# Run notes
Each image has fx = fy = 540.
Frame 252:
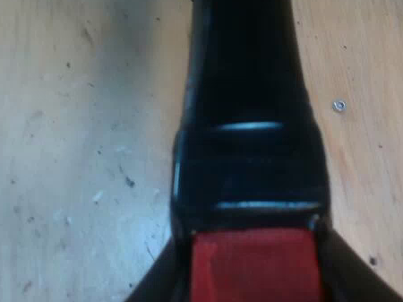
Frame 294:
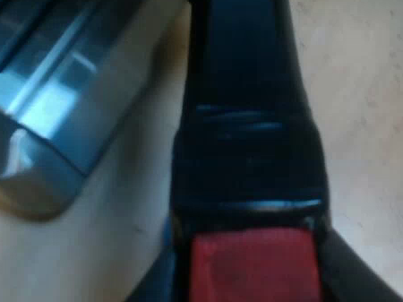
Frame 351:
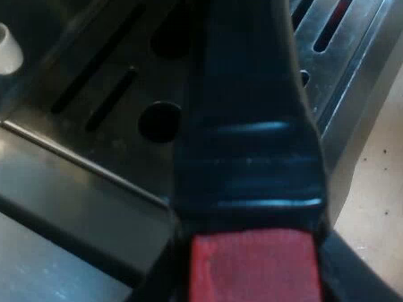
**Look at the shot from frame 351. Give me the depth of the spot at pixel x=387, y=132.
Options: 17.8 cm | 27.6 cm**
27.6 cm

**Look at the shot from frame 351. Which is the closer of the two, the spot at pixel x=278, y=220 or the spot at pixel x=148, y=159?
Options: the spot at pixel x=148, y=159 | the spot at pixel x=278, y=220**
the spot at pixel x=278, y=220

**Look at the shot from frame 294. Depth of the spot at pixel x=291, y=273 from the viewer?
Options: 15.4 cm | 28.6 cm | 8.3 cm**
8.3 cm

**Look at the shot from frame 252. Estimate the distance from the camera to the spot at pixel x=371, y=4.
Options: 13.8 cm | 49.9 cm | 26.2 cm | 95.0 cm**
26.2 cm

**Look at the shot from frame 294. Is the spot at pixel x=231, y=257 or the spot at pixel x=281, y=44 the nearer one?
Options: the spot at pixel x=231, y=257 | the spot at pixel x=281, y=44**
the spot at pixel x=231, y=257

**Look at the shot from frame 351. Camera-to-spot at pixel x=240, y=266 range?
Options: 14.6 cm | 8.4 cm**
8.4 cm

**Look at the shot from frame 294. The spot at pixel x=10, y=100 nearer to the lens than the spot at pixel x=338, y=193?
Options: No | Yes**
Yes

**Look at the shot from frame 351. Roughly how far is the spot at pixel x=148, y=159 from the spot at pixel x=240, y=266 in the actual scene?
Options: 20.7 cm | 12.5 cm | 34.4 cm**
12.5 cm

